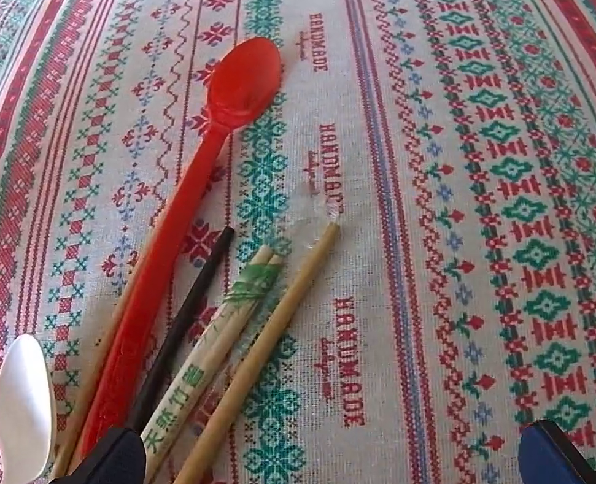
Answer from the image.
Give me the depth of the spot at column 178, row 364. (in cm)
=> 14.4 cm.
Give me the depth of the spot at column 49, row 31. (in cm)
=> 24.3 cm.
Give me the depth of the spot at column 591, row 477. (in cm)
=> 6.9 cm.
